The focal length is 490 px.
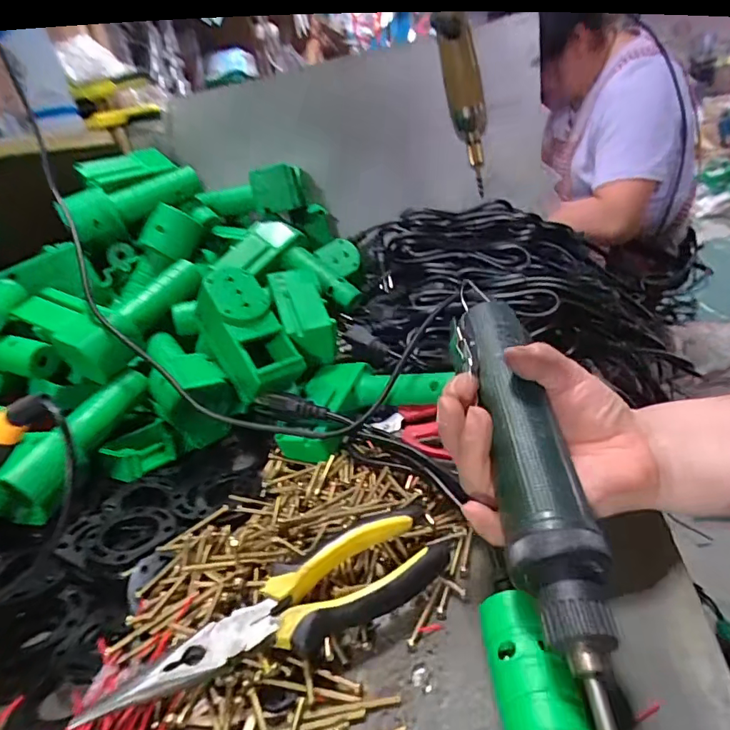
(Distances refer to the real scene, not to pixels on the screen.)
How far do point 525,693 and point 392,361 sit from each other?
339mm

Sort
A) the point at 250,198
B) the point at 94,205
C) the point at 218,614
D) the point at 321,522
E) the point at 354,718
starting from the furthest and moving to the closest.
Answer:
the point at 250,198, the point at 94,205, the point at 321,522, the point at 218,614, the point at 354,718

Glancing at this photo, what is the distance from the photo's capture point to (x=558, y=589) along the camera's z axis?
19.0cm

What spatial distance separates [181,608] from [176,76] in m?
0.900

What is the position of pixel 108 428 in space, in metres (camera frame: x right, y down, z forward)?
(-0.221, 0.055, 0.419)

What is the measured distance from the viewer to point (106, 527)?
35.2 cm

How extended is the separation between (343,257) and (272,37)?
87.5 centimetres

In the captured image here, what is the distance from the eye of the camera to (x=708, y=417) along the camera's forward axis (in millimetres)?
286

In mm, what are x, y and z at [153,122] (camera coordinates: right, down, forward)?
(-283, -325, 653)

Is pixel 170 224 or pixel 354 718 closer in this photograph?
pixel 354 718

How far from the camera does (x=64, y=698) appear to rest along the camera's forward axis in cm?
27.5

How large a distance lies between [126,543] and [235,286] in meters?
0.224

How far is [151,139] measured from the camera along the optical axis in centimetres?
67.0

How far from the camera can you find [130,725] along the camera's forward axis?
230 mm

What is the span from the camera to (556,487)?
0.219 meters

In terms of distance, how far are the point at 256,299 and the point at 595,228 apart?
2.441 ft

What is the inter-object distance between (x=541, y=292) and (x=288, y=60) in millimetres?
1025

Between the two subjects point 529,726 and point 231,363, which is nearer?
point 529,726

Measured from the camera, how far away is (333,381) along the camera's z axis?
1.493 ft

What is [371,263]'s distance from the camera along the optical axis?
2.178 feet

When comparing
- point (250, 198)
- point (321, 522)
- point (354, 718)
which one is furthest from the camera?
point (250, 198)

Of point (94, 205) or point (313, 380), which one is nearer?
point (313, 380)

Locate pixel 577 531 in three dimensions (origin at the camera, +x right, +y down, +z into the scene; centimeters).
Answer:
(8.7, 6.8, 19.9)
